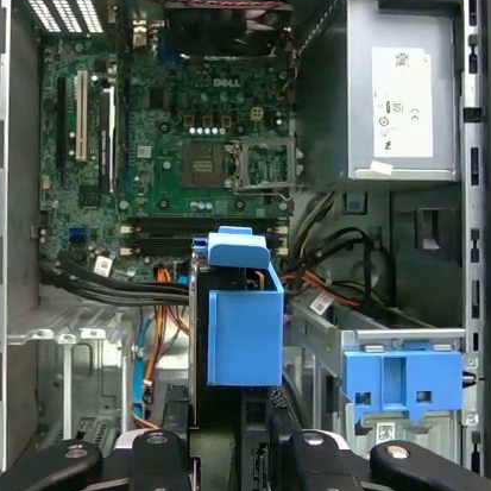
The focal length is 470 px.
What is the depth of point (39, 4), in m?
0.389
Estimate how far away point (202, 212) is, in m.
0.461
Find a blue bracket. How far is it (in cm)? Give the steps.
Location: (413, 383)
Endpoints: (402, 350), (402, 411)
Span in the image = 411 - 350 = 61 px
Real span ≈ 4.2 cm
Distance = focal length * real span / span in the image = 470 * 4.2 / 61 = 32.4 cm
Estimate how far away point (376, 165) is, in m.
0.328
